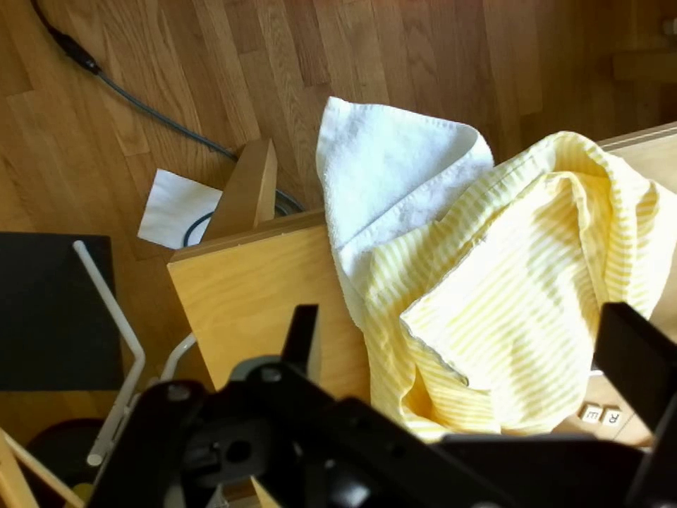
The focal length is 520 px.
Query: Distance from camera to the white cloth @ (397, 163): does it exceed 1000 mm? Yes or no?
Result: no
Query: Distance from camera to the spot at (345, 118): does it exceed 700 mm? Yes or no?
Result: no
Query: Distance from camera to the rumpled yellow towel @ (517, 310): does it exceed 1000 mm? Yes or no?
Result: no
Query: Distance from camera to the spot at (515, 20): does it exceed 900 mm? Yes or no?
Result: yes
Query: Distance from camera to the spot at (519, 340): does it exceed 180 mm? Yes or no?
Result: yes
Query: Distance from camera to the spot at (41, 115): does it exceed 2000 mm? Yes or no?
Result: no
